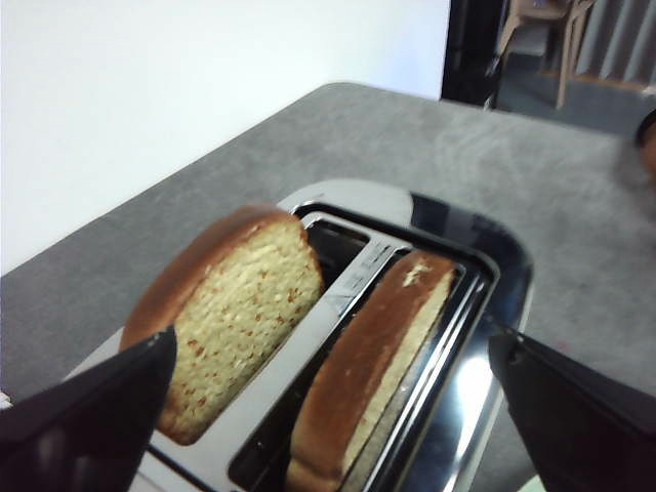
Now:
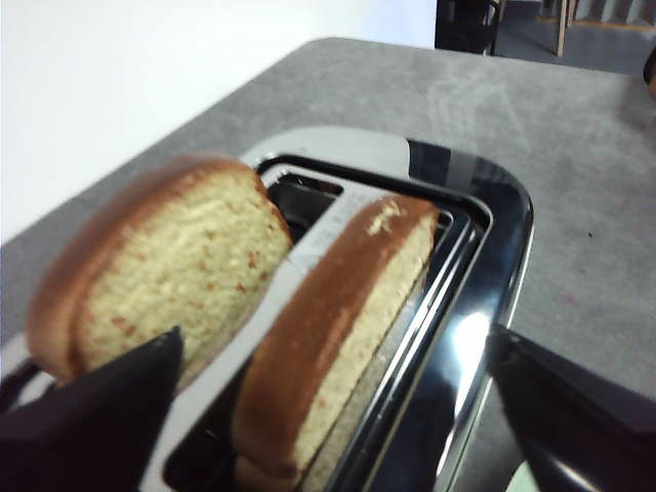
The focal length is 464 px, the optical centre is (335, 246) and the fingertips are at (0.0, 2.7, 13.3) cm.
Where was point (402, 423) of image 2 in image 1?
[422, 445]
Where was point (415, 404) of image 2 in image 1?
[433, 429]
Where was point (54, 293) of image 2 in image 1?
[149, 317]
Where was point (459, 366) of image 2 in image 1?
[469, 399]
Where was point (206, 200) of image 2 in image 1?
[264, 245]
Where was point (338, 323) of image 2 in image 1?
[382, 357]
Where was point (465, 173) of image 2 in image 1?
[475, 231]
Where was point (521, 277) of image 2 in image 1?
[522, 324]
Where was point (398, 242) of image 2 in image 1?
[426, 294]
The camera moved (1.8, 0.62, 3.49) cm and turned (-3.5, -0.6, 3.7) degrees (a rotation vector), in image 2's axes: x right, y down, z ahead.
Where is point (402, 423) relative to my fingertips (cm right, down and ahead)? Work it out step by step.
Same point in image 1: (422, 445)
Lens distortion: small
With the camera's turn undone = (422, 445) rotated by (3.5, 0.6, -3.7) degrees = (436, 407)
Parallax in x = 436 − 402 = 34 px
Pixels from centre = 436 − 335 = 101 px
Depth = (focal length × move right − pixels from centre × move ahead) ÷ parallax = (464 × 1.8 − 101 × 3.49) ÷ 34 = (835.2 − 352.49) ÷ 34 = 482.71 ÷ 34 = 14.2 cm
Right of the camera = (x − centre x) × depth ÷ focal length = (402 − 335) × 14.2 ÷ 464 = 2.1 cm
Down from the camera = (y − centre y) × depth ÷ focal length = (423 − 246) × 14.2 ÷ 464 = 5.4 cm
Offset = (right, down, depth) − fingertips = (2.1, 5.4, 14.2) − (0.0, 2.7, 13.3) = (2.1, 2.7, 0.9) cm
Between the fingers? no
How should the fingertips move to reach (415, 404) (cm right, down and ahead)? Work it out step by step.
Same point in image 1: (433, 429)
Lens distortion: small
With the camera's turn undone = (433, 429) rotated by (3.5, 0.6, -3.7) degrees = (446, 391)
Parallax in x = 446 − 415 = 31 px
Pixels from centre = 446 − 335 = 111 px
Depth = (focal length × move right − pixels from centre × move ahead) ÷ parallax = (464 × 1.8 − 111 × 3.49) ÷ 31 = (835.2 − 387.39) ÷ 31 = 447.81 ÷ 31 = 14.4 cm
Right of the camera = (x − centre x) × depth ÷ focal length = (415 − 335) × 14.4 ÷ 464 = 2.5 cm
Down from the camera = (y − centre y) × depth ÷ focal length = (404 − 246) × 14.4 ÷ 464 = 4.9 cm
Offset = (right, down, depth) − fingertips = (2.5, 4.9, 14.4) − (0.0, 2.7, 13.3) = (2.5, 2.2, 1.1) cm
Between the fingers? no
